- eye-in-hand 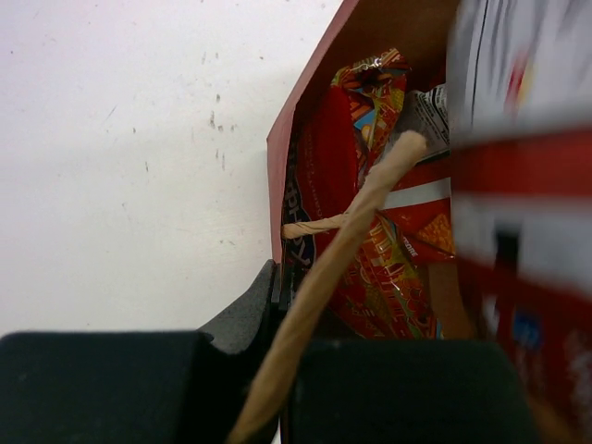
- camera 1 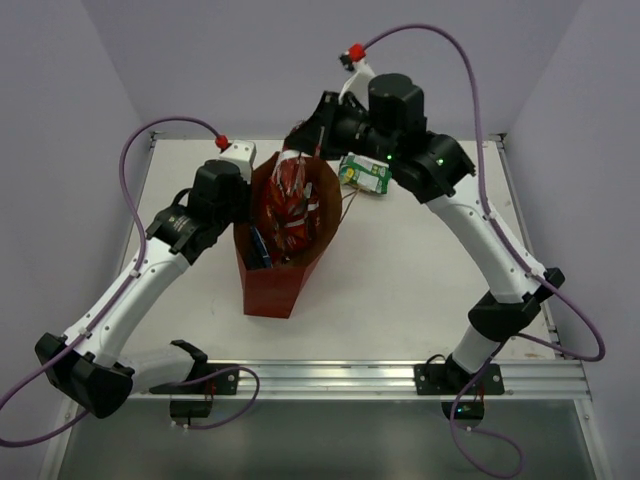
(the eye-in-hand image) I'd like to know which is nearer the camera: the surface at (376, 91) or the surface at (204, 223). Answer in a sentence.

Between the surface at (376, 91) and the surface at (204, 223), the lens is nearest to the surface at (376, 91).

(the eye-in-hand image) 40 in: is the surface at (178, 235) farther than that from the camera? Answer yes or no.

no

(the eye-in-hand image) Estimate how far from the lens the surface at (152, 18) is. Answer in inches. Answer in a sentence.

The camera sees the surface at (152, 18) at a depth of 17.5 in.

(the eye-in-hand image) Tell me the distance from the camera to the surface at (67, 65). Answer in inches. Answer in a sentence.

Measured from the camera, the surface at (67, 65) is 17.4 in away.

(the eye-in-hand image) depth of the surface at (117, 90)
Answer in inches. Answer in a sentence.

The estimated depth of the surface at (117, 90) from the camera is 17.1 in.

